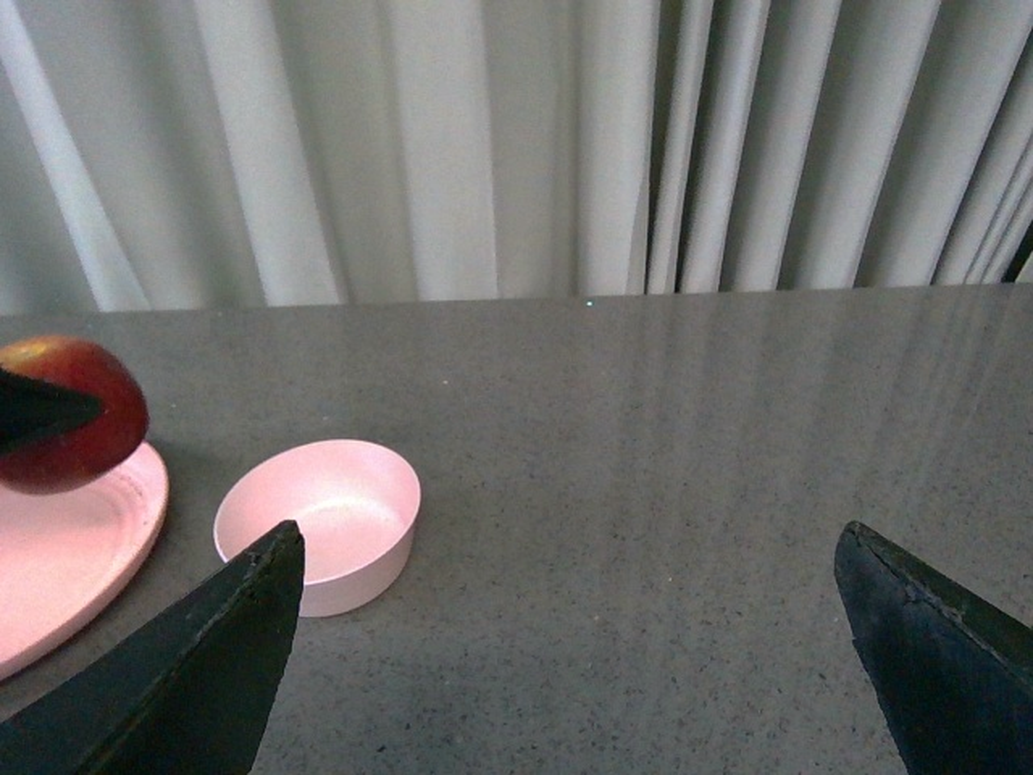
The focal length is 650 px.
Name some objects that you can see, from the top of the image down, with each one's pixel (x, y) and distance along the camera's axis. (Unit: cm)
1. white curtain: [155, 154]; 64.7 cm
2. pink plate: [355, 504]; 44.8 cm
3. pink plate: [65, 557]; 40.5 cm

